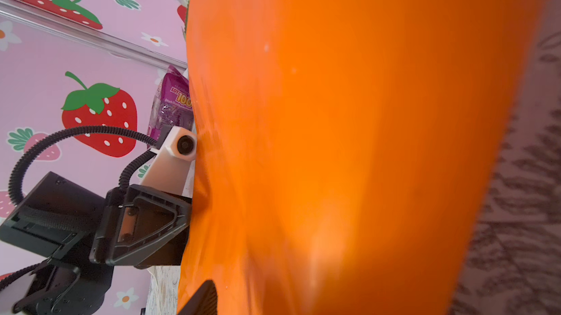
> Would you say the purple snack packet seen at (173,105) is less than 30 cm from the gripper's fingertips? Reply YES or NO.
NO
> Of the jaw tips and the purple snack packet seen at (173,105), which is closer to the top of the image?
the purple snack packet seen at (173,105)
